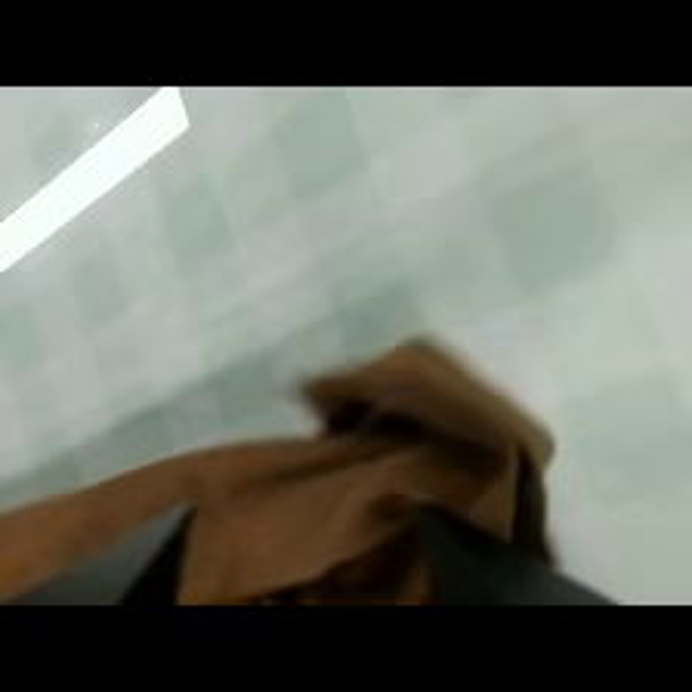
**What's the distance to the spot at pixel (393,189) from the camera position? [mm] No need to be exact.**
The spot at pixel (393,189) sits 308 millimeters from the camera.

**Which is farther away in this picture, the spot at pixel (653,211) or the spot at pixel (63,251)?**
Of the spot at pixel (653,211) and the spot at pixel (63,251), the one with the larger depth is the spot at pixel (63,251).

**Say the depth of the spot at pixel (162,189). [mm] No need to be exact.**
The scene depth at the spot at pixel (162,189) is 381 millimeters.

